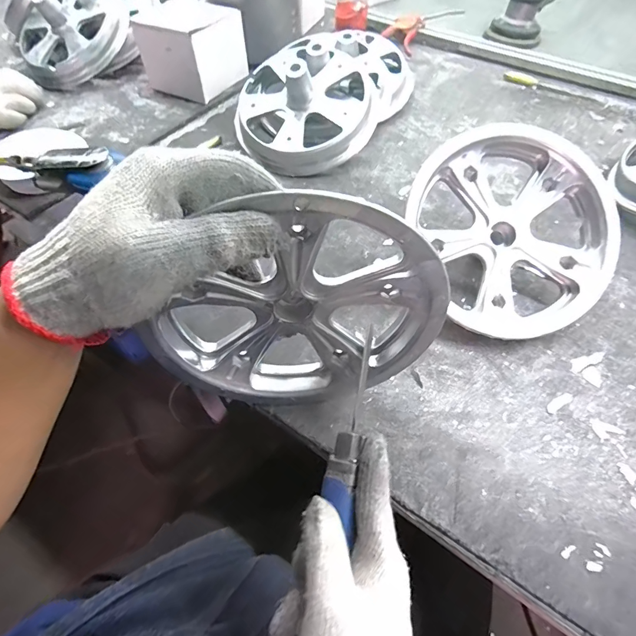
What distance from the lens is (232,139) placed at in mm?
612

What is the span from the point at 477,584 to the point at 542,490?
0.258 m

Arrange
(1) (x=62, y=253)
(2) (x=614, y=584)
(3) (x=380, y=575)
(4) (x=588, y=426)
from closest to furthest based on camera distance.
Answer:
(1) (x=62, y=253) → (3) (x=380, y=575) → (2) (x=614, y=584) → (4) (x=588, y=426)

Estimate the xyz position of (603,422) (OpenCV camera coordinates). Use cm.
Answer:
(26.1, 9.5, 35.5)

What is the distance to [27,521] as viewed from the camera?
90.5cm

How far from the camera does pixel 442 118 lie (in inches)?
25.39

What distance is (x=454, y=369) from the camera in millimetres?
386

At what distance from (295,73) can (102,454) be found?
3.203 feet

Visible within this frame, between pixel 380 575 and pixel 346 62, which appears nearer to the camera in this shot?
pixel 380 575

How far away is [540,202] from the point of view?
1.371ft

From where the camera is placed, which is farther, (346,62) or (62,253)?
(346,62)

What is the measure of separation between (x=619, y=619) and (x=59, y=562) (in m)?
1.098

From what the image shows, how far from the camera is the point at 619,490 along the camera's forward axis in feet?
1.057

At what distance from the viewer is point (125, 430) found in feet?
3.355

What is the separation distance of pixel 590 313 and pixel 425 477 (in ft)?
0.872

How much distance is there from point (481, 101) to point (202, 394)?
930 millimetres

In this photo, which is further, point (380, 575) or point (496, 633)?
point (496, 633)

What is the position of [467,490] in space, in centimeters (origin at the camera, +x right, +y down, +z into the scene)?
(12.4, 14.3, 32.3)

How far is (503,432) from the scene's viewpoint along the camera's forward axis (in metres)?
0.350

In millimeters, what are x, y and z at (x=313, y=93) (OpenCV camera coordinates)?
(-6, -315, 547)

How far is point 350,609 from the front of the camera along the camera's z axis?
240mm

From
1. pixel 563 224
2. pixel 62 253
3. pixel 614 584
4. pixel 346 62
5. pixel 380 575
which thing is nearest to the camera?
pixel 62 253

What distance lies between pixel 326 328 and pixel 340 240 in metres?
0.200
